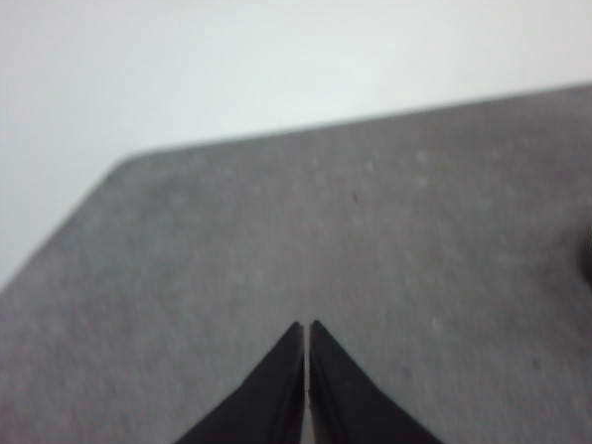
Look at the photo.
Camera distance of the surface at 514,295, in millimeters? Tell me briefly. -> In this image, the depth of the surface at 514,295 is roughly 310mm.
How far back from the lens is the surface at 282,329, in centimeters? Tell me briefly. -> The range from the camera to the surface at 282,329 is 31.7cm.
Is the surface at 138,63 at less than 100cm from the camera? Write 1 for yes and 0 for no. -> 1
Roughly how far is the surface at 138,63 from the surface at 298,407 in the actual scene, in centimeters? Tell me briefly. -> Going straight from the surface at 138,63 to the surface at 298,407 covers 66.7cm.
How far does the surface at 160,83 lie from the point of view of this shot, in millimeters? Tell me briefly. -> The camera is separated from the surface at 160,83 by 683mm.
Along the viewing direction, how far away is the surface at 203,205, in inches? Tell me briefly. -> The depth of the surface at 203,205 is 20.4in.
